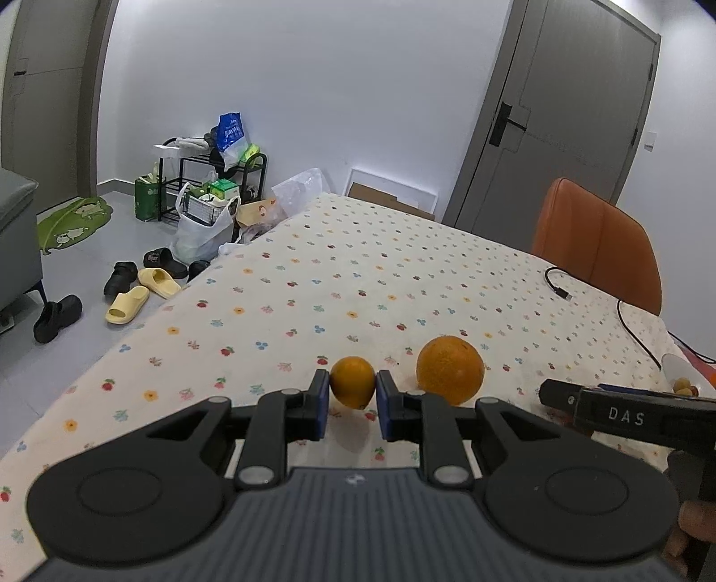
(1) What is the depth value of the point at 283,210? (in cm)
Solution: around 153.2 centimeters
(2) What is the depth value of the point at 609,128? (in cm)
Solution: around 117.7 centimeters
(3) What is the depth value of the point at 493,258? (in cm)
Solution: around 43.4 centimeters
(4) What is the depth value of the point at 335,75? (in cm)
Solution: around 139.1 centimeters
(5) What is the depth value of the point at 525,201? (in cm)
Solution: around 149.8 centimeters
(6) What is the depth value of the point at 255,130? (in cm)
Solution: around 160.5 centimeters
